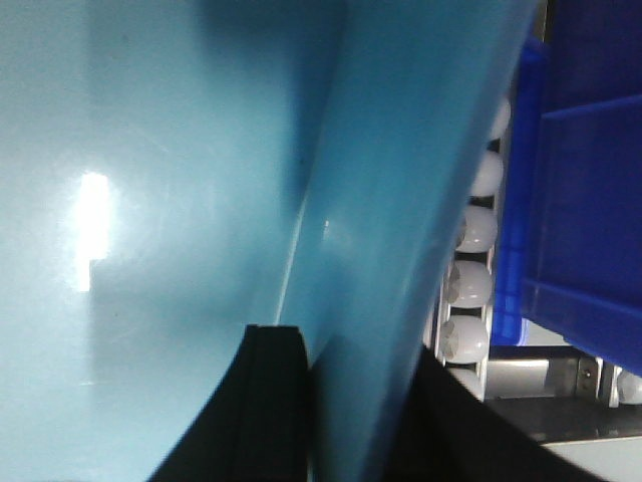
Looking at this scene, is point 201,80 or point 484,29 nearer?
point 484,29

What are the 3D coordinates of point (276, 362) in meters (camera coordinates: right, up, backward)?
(-0.008, -0.026, -0.093)

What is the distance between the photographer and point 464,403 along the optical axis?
7.9 centimetres

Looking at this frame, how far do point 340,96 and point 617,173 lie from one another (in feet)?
0.527

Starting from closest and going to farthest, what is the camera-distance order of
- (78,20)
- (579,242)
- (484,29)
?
1. (484,29)
2. (78,20)
3. (579,242)

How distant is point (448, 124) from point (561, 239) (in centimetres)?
24.0

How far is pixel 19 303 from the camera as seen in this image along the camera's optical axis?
0.553 feet

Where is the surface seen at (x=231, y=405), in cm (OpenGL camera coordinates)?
(-1.5, -3.0, -8.1)

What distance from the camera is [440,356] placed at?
27.5 cm

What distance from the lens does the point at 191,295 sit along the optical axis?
17.9 centimetres

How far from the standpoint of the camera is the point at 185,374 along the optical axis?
189mm

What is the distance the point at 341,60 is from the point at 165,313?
4.27 inches

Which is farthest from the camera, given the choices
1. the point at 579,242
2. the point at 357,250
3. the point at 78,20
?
the point at 579,242

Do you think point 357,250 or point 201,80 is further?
point 201,80

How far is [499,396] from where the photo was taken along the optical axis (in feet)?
1.075

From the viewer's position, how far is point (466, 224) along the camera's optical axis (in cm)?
27.0

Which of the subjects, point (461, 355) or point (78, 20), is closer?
point (78, 20)

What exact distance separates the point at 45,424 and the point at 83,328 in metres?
0.039

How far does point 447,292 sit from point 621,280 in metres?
0.081

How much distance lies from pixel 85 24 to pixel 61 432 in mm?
143

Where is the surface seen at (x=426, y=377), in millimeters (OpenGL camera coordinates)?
(18, -26, -86)

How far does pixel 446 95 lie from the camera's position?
0.072 metres

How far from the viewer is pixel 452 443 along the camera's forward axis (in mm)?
69
